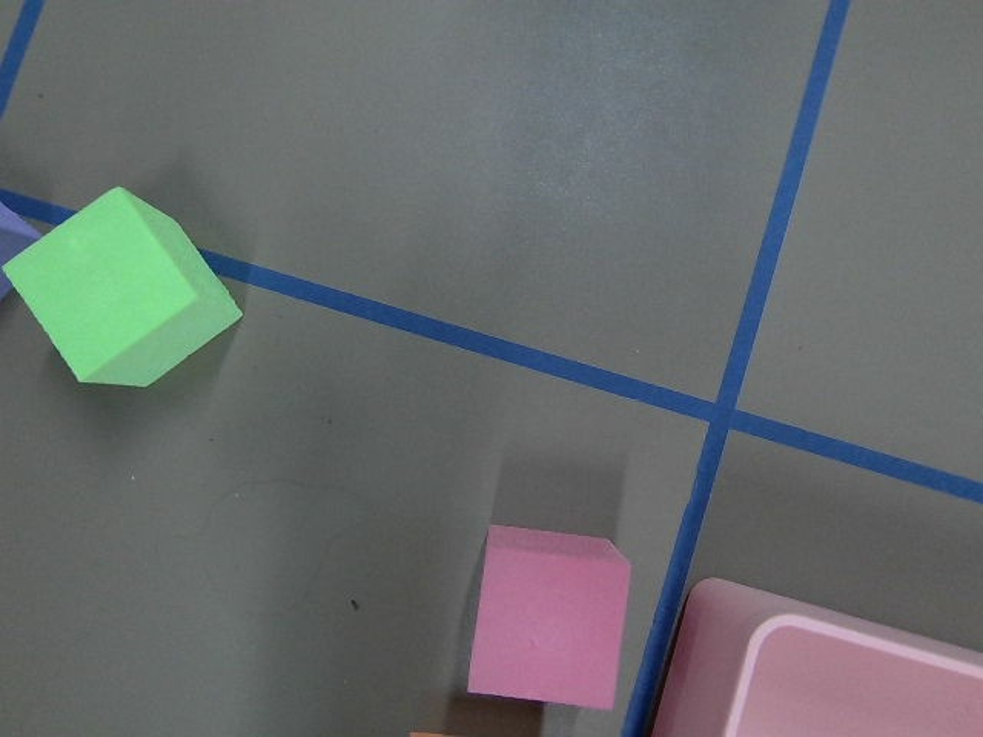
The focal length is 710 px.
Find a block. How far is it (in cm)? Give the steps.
Location: (117, 284)
Opposite edges: (71, 218), (173, 364)
Size in the image = sqrt((173 - 71)^2 + (364 - 218)^2) = 178 px
Actual size: about 7.9 cm
Depth = focal length * actual size / size in the image = 710 * 7.9 / 178 = 31.5 cm
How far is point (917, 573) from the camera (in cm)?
34.8
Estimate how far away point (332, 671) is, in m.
0.347
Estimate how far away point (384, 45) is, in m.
0.365
